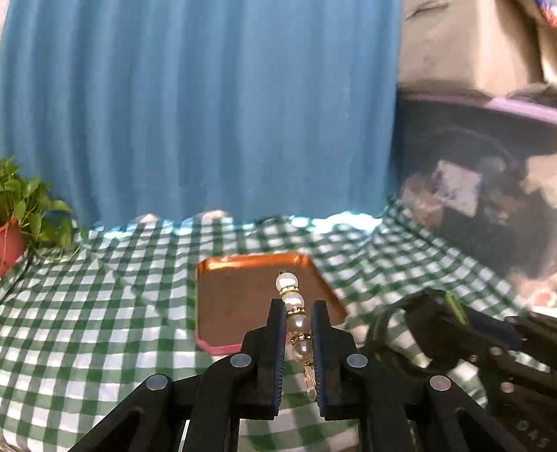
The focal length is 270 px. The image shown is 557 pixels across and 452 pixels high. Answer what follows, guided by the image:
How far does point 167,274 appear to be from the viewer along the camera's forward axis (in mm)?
539

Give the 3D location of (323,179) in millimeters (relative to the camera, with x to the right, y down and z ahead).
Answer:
(124, -131, 749)

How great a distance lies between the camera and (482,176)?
0.492 m

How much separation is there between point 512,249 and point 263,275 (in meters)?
0.558

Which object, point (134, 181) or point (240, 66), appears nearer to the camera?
point (240, 66)

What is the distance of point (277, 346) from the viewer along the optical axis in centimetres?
8.5

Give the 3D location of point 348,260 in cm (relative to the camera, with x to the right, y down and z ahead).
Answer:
(16.2, 8.1, 61.8)

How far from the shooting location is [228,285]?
527mm

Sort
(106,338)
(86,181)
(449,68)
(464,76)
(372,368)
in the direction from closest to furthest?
(372,368) < (106,338) < (464,76) < (449,68) < (86,181)

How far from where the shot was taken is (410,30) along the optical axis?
21.05 inches

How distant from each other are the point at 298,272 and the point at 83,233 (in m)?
0.591

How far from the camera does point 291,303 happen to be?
0.418 ft

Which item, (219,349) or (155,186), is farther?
(155,186)

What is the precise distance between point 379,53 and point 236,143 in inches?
18.97

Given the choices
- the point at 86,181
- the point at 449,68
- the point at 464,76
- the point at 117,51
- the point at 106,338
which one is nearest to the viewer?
the point at 106,338

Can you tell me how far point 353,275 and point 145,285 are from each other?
0.436 m

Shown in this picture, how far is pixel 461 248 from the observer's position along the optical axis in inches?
23.16

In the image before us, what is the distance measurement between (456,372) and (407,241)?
17.92 inches

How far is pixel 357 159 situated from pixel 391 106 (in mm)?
188

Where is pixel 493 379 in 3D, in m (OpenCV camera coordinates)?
(0.092, 0.066, 0.076)

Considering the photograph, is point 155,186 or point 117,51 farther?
point 155,186

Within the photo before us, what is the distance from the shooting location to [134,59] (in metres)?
0.555

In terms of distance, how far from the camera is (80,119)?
21.58 inches
